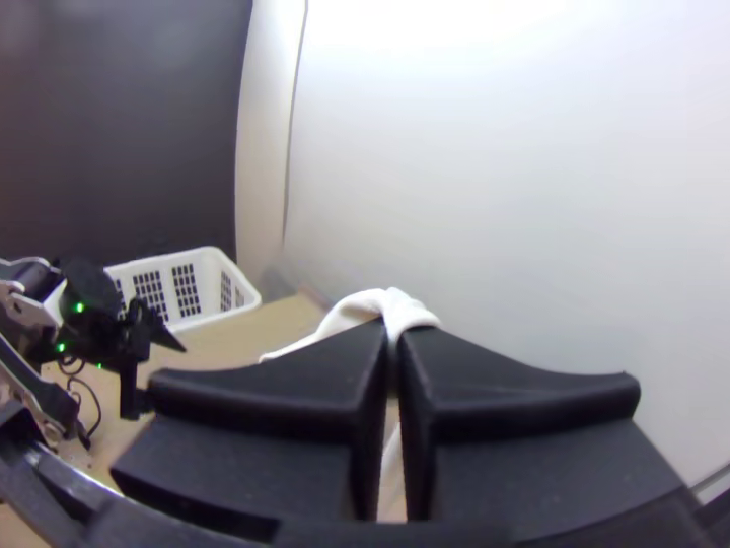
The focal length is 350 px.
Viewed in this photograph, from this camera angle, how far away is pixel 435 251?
0.75 m

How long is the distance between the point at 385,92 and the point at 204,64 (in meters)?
1.07

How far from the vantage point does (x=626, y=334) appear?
1.531 feet

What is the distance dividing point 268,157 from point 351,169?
0.55m

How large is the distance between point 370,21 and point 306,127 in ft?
1.34

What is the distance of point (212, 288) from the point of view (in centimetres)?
115.1

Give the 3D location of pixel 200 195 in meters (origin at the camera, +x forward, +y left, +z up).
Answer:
(1.548, 0.818, 0.362)

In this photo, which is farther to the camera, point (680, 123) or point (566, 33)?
point (566, 33)

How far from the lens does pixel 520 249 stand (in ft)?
1.95

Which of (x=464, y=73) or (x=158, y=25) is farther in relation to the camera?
(x=158, y=25)

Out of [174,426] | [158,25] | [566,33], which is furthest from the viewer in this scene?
[158,25]

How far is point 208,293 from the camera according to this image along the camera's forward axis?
1.16 metres

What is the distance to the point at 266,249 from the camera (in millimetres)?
1450

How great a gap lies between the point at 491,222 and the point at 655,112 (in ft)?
1.22

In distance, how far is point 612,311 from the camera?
479 millimetres

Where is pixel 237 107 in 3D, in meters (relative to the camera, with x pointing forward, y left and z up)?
(1.456, 0.630, 0.777)

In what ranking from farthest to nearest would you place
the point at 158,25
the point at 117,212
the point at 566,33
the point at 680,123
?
the point at 117,212
the point at 158,25
the point at 566,33
the point at 680,123

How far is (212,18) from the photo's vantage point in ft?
3.79

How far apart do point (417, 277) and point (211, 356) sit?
0.51 meters

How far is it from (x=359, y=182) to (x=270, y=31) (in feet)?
2.80

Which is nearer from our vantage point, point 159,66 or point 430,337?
point 430,337

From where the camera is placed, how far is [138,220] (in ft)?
4.54

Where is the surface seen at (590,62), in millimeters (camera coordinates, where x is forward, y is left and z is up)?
(395, -360, 333)
